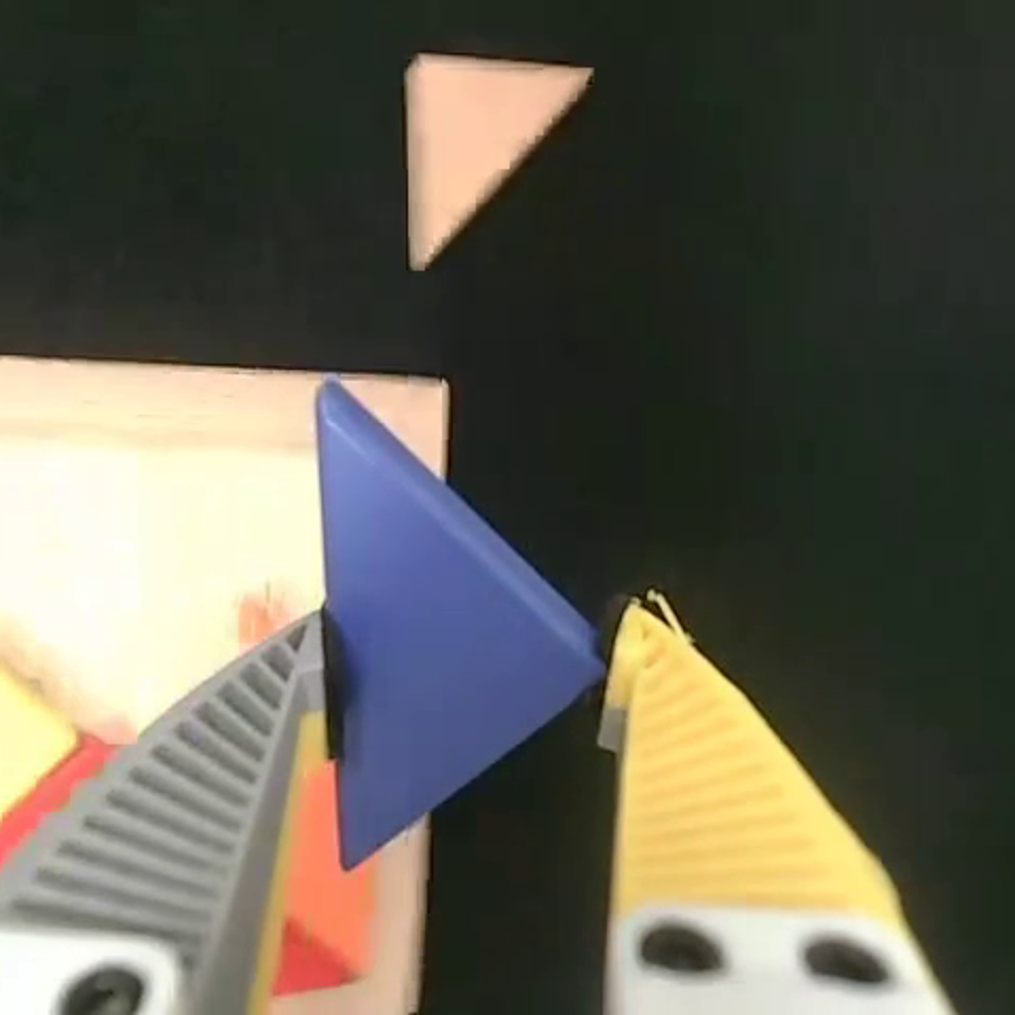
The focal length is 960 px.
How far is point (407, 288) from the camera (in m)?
0.18
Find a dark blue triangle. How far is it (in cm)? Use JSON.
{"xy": [436, 614], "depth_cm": 12.0}
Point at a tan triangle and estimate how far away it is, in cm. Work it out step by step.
Location: (472, 138)
Opposite edges: (404, 82), (509, 175)
Apparent size = √((509 − 404)² + (175 − 82)²) = 140 px
Real size ≈ 2.5 cm
Depth = focal length × real size ÷ apparent size = 960 × 2.5 ÷ 140 = 17.1 cm
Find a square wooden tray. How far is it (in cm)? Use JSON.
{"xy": [83, 396], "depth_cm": 15.9}
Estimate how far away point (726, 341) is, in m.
0.21
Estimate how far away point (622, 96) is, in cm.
19.3
